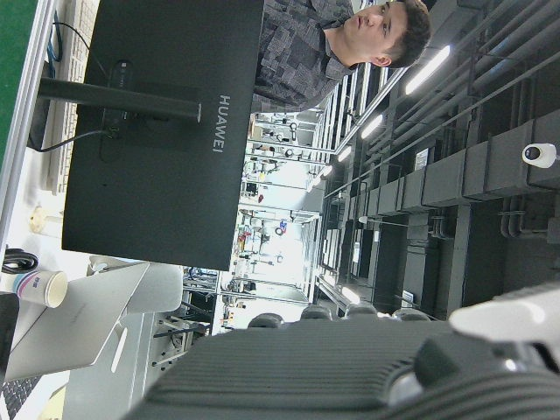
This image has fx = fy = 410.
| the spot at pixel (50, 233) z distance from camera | 812 mm. |
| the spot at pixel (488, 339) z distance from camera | 84 mm. |
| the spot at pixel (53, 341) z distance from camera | 784 mm. |
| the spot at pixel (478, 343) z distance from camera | 82 mm. |
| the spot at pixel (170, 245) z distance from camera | 739 mm. |
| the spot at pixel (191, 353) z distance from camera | 101 mm. |
